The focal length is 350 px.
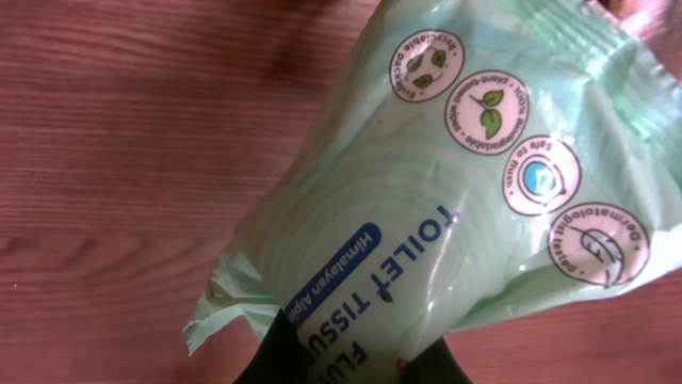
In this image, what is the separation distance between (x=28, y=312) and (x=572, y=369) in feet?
1.349

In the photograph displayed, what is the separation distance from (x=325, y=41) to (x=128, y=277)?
0.603ft

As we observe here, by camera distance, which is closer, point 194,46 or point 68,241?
point 194,46

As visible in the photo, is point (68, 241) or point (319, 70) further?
point (68, 241)

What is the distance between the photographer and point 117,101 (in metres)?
0.169

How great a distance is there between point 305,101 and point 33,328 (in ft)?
0.760

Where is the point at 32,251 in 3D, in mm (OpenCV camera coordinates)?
(-181, 34, 200)

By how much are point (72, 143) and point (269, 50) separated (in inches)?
4.41

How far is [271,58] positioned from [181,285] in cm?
15.1

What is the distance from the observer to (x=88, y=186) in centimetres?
18.6

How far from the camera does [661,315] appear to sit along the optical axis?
27.3 centimetres

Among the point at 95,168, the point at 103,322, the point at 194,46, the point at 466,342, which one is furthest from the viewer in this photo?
the point at 466,342

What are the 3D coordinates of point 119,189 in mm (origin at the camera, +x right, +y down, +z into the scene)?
(-122, -2, 188)

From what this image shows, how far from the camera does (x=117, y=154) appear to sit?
0.180 metres

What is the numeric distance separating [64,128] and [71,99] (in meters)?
0.016

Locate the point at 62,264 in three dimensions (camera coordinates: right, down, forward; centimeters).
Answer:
(-16.8, 4.3, 20.6)

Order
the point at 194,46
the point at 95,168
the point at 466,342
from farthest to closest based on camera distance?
the point at 466,342 → the point at 95,168 → the point at 194,46

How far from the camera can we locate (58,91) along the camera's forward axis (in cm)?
16.4

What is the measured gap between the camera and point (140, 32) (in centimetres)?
15.7

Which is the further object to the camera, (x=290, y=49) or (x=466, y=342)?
(x=466, y=342)

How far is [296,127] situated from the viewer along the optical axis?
0.182m

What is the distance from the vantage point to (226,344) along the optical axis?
244 mm

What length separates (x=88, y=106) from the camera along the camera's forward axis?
16.8cm
